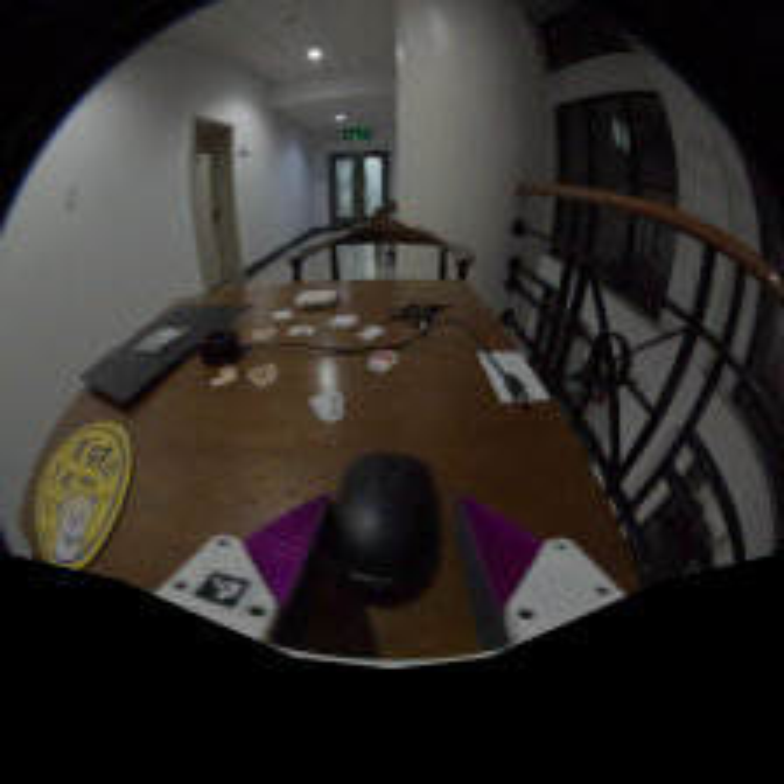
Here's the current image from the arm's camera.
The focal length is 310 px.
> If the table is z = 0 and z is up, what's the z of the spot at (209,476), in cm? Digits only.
0.0
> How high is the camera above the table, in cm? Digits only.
18.4
